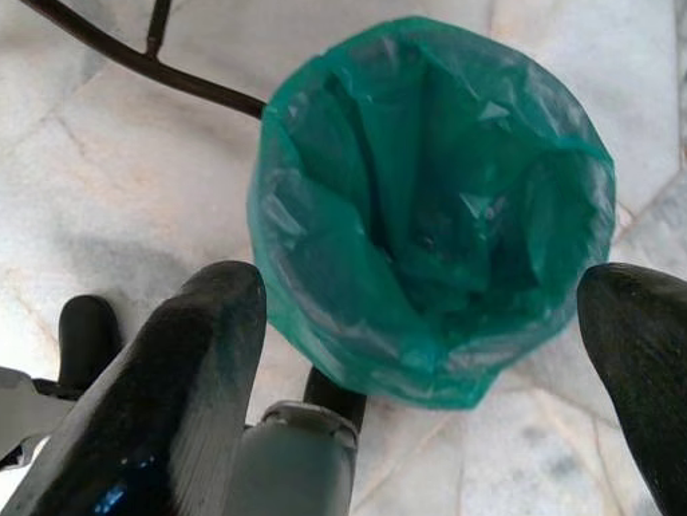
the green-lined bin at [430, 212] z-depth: 570 mm.
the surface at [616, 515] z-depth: 639 mm.
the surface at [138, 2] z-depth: 751 mm.
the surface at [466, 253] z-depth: 600 mm.
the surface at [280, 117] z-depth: 427 mm.
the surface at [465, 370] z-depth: 401 mm.
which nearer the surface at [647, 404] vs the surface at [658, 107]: The surface at [647, 404].
